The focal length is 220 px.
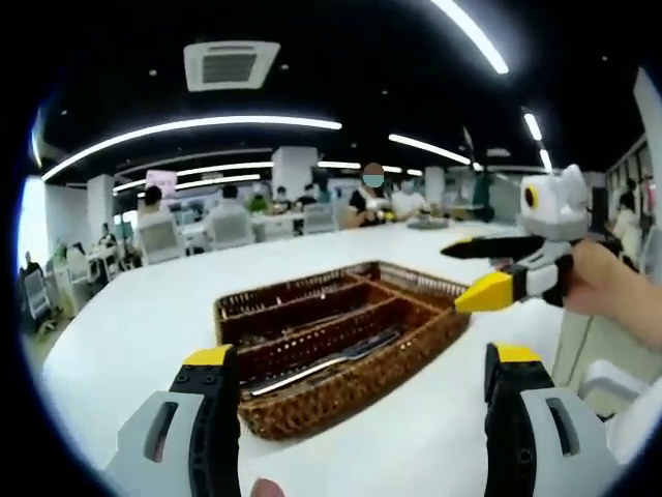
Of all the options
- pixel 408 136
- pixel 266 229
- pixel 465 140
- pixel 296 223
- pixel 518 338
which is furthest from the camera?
pixel 408 136

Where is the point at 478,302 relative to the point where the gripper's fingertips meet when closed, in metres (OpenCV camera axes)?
(0.099, -0.014, 0.022)

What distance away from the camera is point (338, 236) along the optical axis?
1.114 metres

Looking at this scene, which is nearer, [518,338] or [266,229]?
[518,338]

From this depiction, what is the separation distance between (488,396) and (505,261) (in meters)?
0.189

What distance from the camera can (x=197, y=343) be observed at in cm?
25.4

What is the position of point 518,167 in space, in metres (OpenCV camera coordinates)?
(3.352, -1.776, 3.231)

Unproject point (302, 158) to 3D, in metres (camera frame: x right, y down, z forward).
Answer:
(-0.964, -1.830, 3.819)

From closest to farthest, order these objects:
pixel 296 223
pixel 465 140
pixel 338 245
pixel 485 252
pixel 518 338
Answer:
1. pixel 485 252
2. pixel 518 338
3. pixel 338 245
4. pixel 465 140
5. pixel 296 223

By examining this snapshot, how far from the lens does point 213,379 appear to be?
0.070 m

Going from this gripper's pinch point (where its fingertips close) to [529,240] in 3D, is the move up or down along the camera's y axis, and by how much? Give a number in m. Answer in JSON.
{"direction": "up", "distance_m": 0.066}

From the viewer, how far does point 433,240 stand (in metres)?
0.941

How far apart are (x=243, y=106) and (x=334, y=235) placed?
8.978ft

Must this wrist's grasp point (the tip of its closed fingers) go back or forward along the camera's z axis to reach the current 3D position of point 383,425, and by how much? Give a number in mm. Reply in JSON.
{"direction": "forward", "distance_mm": 27}

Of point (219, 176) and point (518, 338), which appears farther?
point (219, 176)

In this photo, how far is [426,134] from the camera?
143.75 inches

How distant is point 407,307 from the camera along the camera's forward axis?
30.0cm

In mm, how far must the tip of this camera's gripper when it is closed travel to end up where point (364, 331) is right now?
166

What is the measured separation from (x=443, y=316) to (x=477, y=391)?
0.337ft

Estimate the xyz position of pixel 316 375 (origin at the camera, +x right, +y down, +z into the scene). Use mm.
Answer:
(-41, 133, 214)

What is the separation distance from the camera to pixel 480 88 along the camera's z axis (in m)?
1.943

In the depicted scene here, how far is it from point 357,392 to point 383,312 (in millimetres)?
135

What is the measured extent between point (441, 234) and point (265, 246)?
886 mm

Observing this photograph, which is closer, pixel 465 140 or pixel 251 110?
pixel 465 140

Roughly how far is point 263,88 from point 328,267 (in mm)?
2786

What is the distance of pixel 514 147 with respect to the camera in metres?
3.129

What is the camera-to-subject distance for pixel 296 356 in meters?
0.227
